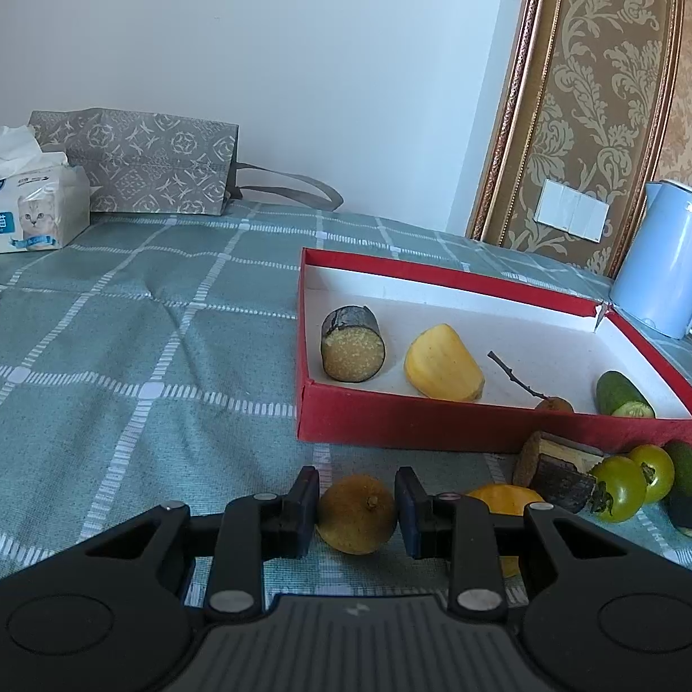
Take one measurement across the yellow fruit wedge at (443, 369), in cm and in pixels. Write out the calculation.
Actual size ≈ 3.7 cm
Opposite edges: (415, 387), (469, 353)
Size in the image = √((469 − 415)² + (387 − 353)²) = 64 px
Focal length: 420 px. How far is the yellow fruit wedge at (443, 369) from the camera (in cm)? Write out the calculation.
Distance from the camera = focal length × actual size / size in the image = 420 × 3.7 / 64 = 24.3 cm
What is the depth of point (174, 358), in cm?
22.7
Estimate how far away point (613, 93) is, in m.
0.588
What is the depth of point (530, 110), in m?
0.607
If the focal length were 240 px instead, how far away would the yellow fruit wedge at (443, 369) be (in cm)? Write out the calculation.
Distance from the camera = focal length × actual size / size in the image = 240 × 3.7 / 64 = 13.9 cm
